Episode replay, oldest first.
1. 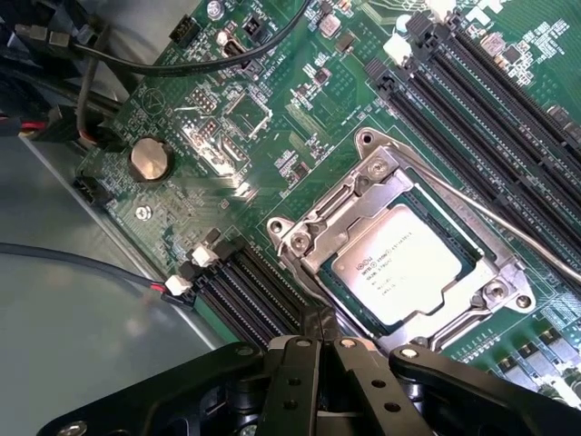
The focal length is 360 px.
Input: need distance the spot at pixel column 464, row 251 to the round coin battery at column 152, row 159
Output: 147 millimetres
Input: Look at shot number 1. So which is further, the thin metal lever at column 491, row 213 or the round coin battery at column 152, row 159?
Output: the round coin battery
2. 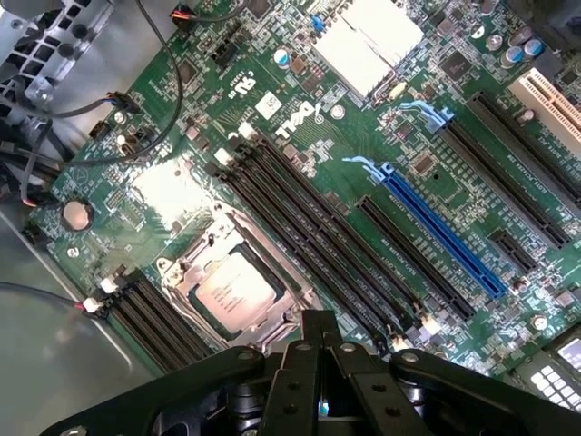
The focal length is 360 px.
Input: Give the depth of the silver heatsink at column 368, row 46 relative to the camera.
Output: 191 millimetres
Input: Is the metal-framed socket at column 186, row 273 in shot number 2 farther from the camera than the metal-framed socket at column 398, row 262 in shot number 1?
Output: yes
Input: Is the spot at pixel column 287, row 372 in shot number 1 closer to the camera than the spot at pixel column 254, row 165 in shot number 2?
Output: yes
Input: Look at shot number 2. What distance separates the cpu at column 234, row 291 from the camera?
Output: 224 millimetres
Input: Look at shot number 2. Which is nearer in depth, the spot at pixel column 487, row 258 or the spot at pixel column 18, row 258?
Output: the spot at pixel column 487, row 258
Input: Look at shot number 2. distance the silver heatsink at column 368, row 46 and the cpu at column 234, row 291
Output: 161 millimetres
